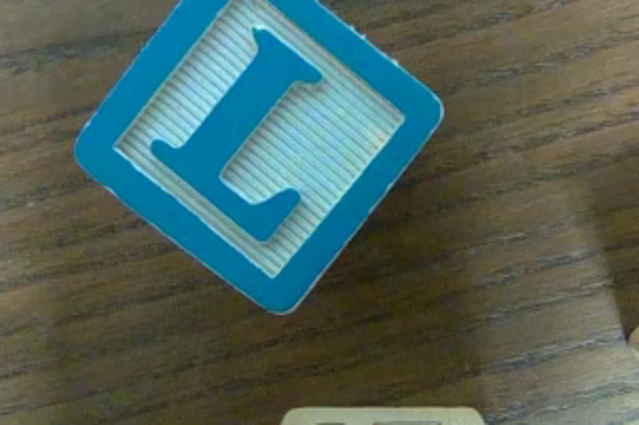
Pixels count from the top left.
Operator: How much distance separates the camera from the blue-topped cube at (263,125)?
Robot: Somewhere near 0.07m.
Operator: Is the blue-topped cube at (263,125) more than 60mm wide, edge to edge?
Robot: no
